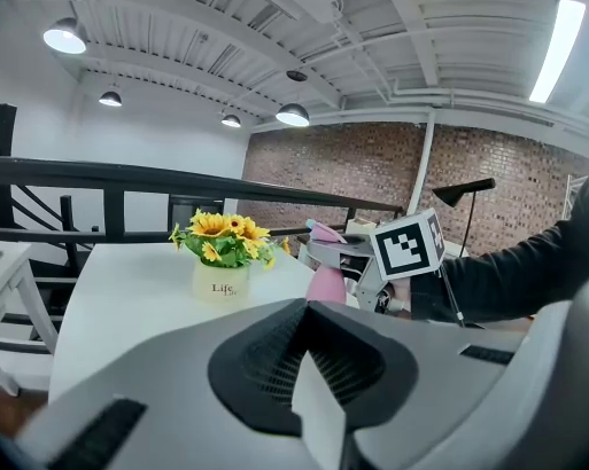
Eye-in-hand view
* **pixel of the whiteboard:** No whiteboard visible.
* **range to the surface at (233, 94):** 10 feet.
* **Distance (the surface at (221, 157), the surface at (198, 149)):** 2 feet.
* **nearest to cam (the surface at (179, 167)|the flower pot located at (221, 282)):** The flower pot located at (221, 282).
